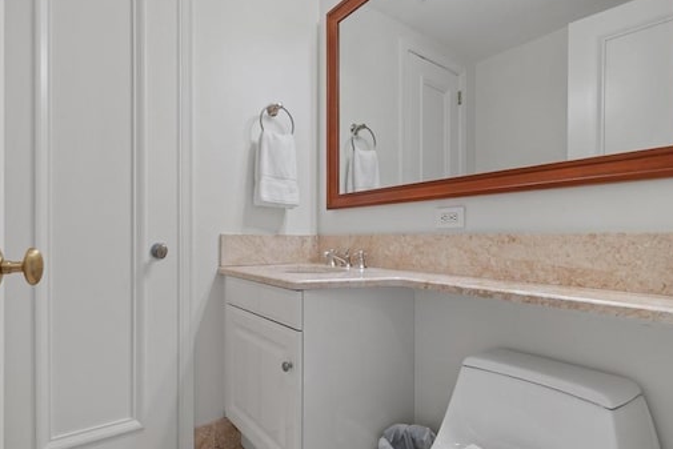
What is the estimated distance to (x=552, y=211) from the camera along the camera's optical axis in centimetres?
113

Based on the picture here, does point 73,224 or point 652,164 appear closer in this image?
point 652,164

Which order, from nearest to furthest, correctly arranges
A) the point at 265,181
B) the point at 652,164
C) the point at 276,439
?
the point at 652,164 < the point at 276,439 < the point at 265,181

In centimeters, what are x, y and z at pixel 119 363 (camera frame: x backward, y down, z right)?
(-129, 52, -82)

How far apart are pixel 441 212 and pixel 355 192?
1.55 feet

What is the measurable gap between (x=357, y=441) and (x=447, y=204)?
2.91 feet

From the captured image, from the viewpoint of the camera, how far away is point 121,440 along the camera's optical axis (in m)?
1.27

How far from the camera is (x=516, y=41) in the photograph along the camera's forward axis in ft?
4.21

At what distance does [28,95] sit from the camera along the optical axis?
1.16 m

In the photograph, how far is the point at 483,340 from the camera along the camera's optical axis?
1.27m

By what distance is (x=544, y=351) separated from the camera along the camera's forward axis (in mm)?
1123

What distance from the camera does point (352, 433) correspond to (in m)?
1.20

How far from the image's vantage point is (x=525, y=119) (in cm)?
123

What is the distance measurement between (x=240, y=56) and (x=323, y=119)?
49 cm

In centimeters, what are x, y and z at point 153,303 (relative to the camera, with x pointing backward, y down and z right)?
(-137, 31, -72)

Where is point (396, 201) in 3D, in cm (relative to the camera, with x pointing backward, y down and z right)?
(-155, -9, 24)

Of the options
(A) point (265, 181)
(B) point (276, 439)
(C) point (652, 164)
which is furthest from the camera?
(A) point (265, 181)

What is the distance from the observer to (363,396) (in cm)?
124

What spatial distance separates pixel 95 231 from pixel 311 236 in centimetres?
96

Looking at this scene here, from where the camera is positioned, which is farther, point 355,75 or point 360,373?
point 355,75

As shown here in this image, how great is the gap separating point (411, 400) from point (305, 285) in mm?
698

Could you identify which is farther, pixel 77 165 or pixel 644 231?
pixel 77 165

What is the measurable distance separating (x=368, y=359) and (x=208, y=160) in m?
1.04
